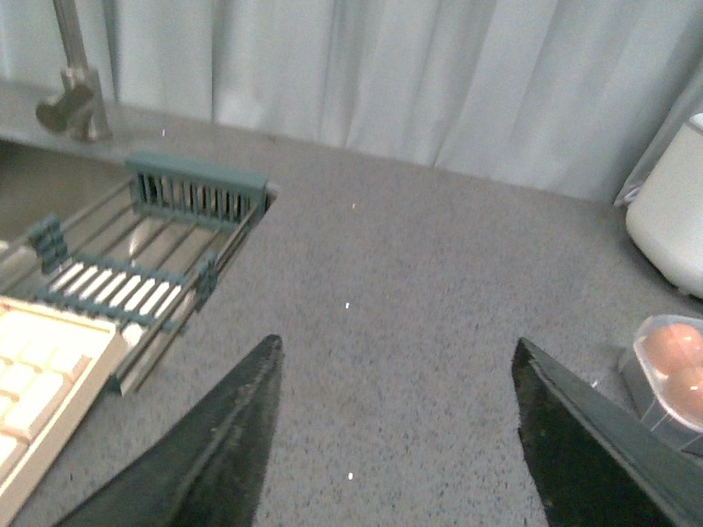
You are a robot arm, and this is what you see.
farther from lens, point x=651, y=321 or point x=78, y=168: point x=78, y=168
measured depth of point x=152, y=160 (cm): 57.3
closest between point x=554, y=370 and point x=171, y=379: point x=554, y=370
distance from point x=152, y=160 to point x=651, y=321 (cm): 58.5
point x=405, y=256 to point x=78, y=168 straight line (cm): 47.3
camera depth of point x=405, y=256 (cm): 48.9
